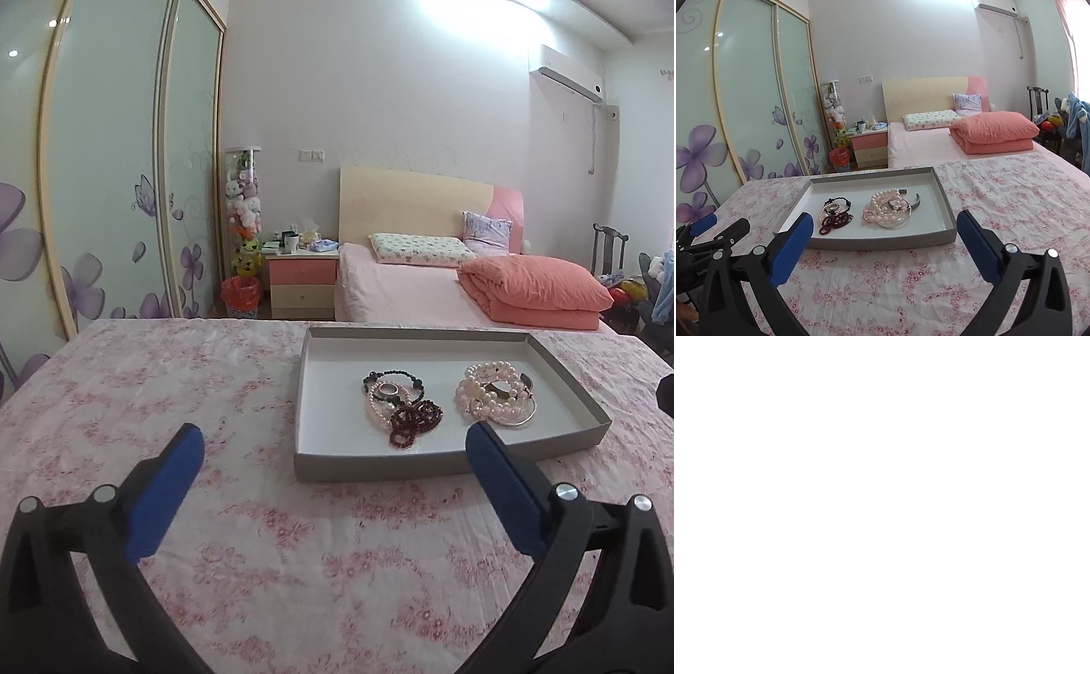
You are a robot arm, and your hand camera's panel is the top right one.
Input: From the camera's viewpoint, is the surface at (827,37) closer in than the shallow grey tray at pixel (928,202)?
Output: No
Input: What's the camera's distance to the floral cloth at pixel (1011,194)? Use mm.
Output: 297 millimeters from the camera.
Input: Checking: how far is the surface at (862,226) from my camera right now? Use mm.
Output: The surface at (862,226) sits about 307 millimeters away.
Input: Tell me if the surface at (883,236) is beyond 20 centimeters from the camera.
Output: Yes
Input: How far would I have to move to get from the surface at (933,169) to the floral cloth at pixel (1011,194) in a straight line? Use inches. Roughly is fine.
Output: They're about 8 inches apart.
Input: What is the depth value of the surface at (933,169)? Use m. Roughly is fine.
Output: Depth: 0.39 meters.
